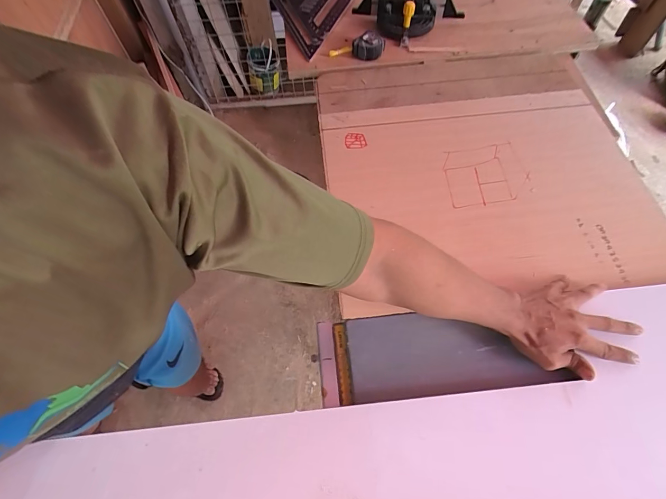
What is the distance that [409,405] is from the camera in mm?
443

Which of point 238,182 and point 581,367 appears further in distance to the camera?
point 581,367

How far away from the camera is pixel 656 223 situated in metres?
0.591

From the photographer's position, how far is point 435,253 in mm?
350

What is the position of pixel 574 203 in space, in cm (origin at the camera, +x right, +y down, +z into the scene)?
(42.6, -8.2, 60.8)

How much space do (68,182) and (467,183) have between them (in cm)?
61.0

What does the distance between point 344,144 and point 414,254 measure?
41.2 cm

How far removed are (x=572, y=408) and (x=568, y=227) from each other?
0.979 feet

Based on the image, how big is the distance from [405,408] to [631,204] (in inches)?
21.87

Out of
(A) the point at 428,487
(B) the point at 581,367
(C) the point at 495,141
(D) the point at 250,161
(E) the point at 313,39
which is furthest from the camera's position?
(E) the point at 313,39

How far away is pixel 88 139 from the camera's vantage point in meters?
0.151

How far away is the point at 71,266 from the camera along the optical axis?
0.173m

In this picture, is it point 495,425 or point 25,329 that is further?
point 495,425

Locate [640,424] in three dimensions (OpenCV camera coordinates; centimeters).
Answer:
(38.5, 22.0, 43.2)

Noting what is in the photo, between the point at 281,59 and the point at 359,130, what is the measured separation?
1.122 meters

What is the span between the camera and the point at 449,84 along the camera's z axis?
2.556 ft

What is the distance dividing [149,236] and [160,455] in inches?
14.68

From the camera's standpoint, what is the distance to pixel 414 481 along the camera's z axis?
41.2cm

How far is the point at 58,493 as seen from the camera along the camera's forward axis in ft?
1.354

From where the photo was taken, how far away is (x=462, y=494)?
0.403 m

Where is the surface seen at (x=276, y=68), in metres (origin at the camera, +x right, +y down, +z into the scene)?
(-0.272, -0.866, 1.653)

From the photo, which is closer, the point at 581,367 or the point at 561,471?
the point at 561,471

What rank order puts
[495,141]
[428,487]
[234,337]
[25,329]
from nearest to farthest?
1. [25,329]
2. [428,487]
3. [495,141]
4. [234,337]
